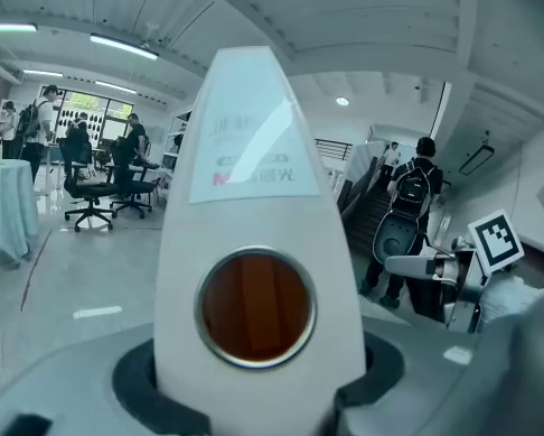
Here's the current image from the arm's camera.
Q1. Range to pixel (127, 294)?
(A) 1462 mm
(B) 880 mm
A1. B

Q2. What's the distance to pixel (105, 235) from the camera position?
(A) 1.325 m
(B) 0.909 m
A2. A

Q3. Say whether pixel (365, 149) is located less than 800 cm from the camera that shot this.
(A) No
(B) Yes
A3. B

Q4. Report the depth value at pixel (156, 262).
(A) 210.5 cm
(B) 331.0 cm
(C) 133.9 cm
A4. C

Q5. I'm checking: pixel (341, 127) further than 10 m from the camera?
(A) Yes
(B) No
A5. B

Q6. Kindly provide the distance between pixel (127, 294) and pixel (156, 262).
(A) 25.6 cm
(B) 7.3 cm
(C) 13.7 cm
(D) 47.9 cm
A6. D

